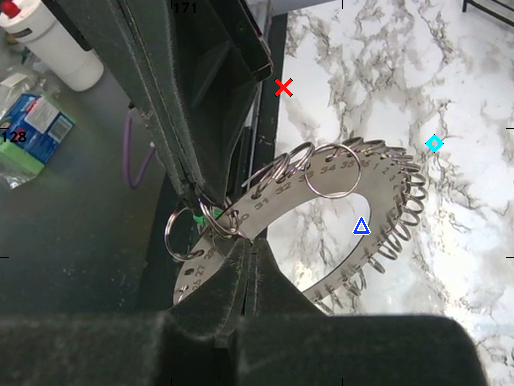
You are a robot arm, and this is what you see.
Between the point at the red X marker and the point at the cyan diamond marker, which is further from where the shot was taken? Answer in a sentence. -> My answer is the point at the red X marker.
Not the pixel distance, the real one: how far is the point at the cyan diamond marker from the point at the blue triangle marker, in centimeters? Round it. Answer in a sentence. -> It comes to 13 centimetres.
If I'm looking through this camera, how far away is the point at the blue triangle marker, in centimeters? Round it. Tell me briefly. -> Around 43 centimetres.
